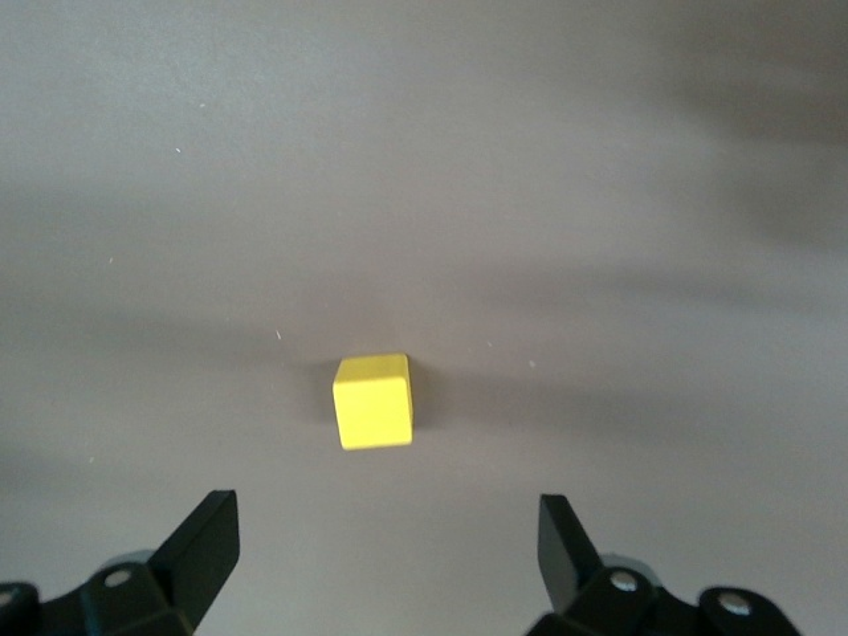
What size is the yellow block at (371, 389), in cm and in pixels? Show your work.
Real size ≈ 6.6 cm
Edges: (368, 356), (377, 447)
Apparent size = √((377 - 368)² + (447 - 356)²) = 91 px
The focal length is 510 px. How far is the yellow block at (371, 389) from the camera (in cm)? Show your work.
Distance from the camera = focal length × real size / apparent size = 510 × 6.6 / 91 = 37.0 cm
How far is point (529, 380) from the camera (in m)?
0.40
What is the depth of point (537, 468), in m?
0.42
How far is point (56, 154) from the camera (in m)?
0.34
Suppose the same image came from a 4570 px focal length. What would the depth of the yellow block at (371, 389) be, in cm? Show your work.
Distance from the camera = focal length × real size / apparent size = 4570 × 6.6 / 91 = 331.5 cm
